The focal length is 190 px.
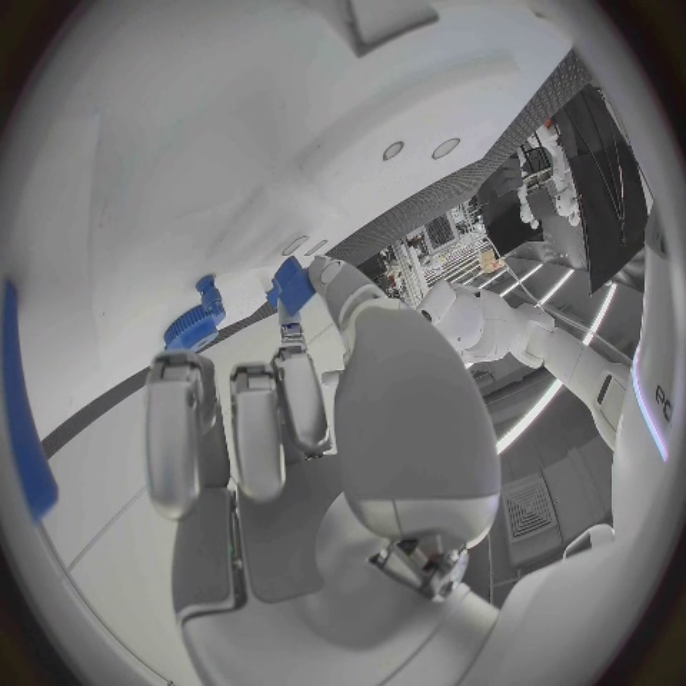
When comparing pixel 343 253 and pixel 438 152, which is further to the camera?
pixel 343 253

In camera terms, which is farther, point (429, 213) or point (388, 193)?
point (429, 213)

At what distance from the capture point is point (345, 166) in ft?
0.259

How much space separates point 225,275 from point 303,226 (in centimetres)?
6.5

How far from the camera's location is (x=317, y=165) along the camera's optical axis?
0.240 feet

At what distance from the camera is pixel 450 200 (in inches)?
13.80

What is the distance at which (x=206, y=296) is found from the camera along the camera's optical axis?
11.3cm

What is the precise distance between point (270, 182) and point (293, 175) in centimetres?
1.2

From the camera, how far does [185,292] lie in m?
0.106

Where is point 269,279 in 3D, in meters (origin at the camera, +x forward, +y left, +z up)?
(0.179, 0.064, 0.050)

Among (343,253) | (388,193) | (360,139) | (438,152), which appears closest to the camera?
(360,139)

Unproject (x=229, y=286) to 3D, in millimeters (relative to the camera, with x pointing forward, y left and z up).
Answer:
(151, 93, 40)

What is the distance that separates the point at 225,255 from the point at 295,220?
4.9 cm

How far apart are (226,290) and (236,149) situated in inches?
4.97

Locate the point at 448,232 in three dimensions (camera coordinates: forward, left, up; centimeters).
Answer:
(196.0, -136.6, 108.4)

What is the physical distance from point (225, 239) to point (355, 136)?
78mm

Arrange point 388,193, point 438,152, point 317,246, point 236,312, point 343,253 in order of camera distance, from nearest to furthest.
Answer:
point 438,152 → point 388,193 → point 317,246 → point 236,312 → point 343,253

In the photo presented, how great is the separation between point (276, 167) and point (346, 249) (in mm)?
263

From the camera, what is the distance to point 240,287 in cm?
17.4

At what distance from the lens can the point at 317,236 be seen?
16.1 cm

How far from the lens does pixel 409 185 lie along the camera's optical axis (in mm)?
145

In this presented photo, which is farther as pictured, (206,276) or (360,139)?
(206,276)

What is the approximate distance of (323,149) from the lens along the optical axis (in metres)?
0.069
